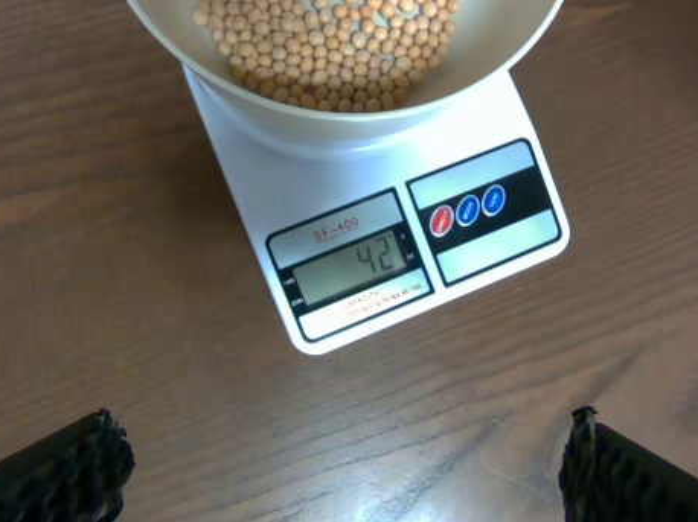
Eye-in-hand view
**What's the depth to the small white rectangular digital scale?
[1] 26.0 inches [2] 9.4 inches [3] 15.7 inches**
2

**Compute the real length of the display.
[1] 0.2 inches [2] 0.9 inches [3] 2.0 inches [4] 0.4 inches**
3

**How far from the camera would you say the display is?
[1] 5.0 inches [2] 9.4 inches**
2

